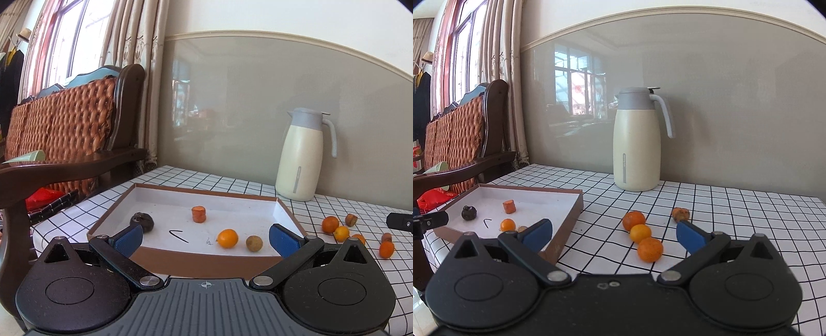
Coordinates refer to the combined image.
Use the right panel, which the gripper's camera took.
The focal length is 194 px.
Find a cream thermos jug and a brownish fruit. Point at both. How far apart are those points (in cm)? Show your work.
Cream thermos jug: pixel (636, 142), depth ≈ 47.3 cm
Brownish fruit: pixel (681, 213), depth ≈ 35.5 cm
Gap across the image ≈ 17.2 cm
Depth gap = 47.3 − 35.5 = 11.8 cm
Distance = √(gap across the image² + depth gap²) = √(17.2² + 11.8²) = 20.9 cm
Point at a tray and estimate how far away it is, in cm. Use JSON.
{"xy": [568, 222], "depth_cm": 33.6}
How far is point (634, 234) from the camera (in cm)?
31.0
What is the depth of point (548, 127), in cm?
75.3
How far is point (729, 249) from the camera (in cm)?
7.6
